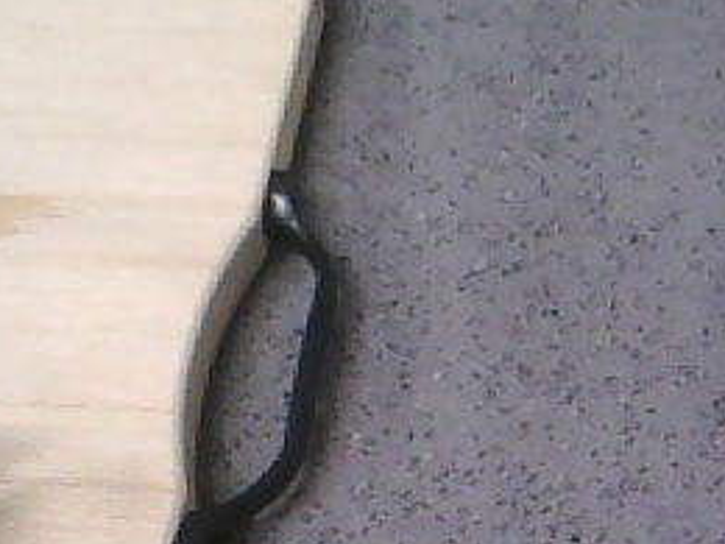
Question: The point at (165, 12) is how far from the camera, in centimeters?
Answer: I'd say 38.2 cm.

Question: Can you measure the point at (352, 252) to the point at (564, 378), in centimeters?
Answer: Best guess: 6.5 cm.

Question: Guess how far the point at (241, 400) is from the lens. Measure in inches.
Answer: 12.5 in from the camera.

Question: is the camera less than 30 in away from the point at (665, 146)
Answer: yes

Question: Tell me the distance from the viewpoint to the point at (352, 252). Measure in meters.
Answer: Looks like 0.344 m.

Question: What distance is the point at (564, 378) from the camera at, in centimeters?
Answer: Close to 31.3 cm.

